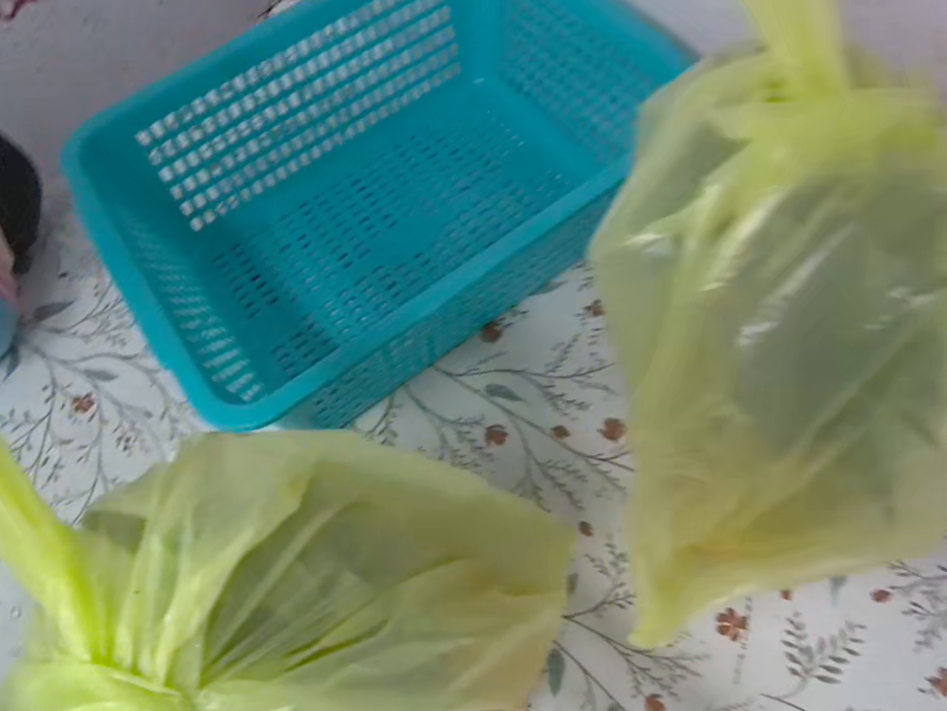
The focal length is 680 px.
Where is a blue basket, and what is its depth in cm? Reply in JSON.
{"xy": [333, 197], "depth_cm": 54.2}
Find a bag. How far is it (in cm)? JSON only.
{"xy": [827, 269], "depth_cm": 21.4}
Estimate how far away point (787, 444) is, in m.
0.24
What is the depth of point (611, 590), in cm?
39.4
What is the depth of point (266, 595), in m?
0.19
